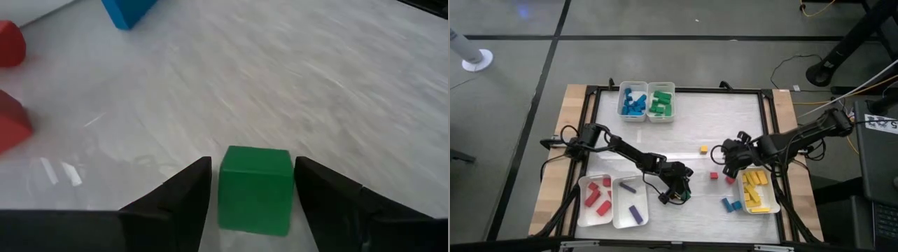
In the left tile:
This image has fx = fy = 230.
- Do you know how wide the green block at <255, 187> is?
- 3.0 cm
